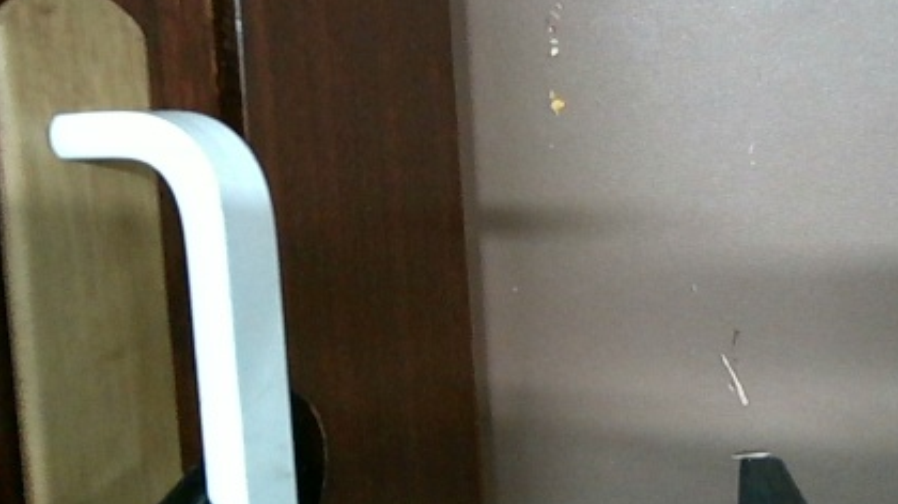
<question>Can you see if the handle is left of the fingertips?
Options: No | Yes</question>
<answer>Yes</answer>
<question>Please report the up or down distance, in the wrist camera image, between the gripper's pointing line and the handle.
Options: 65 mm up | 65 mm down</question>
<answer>65 mm up</answer>
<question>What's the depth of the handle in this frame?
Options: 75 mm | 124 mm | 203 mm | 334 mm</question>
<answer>124 mm</answer>
